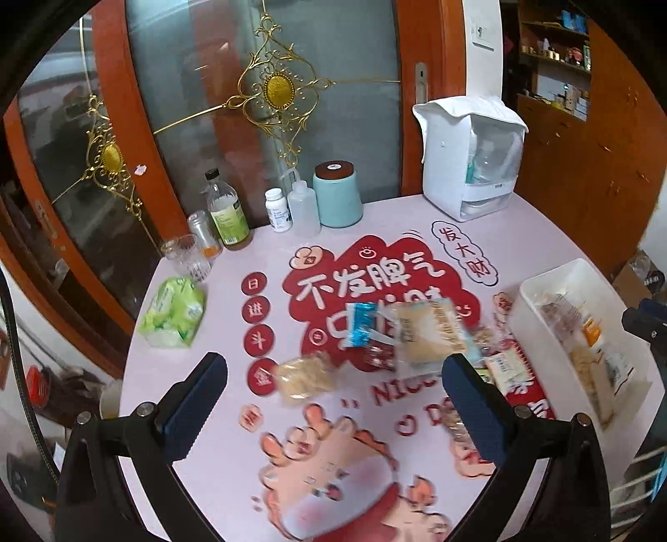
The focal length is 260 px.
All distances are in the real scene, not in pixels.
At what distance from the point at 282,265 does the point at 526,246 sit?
585 mm

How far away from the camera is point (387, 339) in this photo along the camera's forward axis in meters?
0.364

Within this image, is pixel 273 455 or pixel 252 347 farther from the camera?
pixel 252 347

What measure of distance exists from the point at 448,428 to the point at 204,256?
0.595 metres

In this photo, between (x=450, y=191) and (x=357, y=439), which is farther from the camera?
(x=450, y=191)

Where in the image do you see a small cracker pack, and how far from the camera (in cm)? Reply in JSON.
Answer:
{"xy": [304, 377], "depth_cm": 32.6}

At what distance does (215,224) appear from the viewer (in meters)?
0.520

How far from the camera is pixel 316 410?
1.047ft

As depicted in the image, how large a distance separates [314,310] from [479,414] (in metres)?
0.375

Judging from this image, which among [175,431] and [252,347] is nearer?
[175,431]

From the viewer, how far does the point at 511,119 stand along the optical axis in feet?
1.312

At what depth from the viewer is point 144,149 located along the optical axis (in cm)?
40.6

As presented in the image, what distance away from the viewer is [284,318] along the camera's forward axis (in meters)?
0.432

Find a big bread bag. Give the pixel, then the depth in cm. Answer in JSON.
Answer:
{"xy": [430, 333], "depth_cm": 33.5}

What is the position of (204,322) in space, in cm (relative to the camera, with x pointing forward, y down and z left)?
(44.1, 7.4, 23.9)

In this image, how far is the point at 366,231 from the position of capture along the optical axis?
1.887ft

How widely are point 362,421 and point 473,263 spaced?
381 mm

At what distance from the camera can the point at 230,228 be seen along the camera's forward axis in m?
0.528

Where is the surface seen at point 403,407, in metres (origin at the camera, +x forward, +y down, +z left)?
(0.308, 0.169, -0.097)
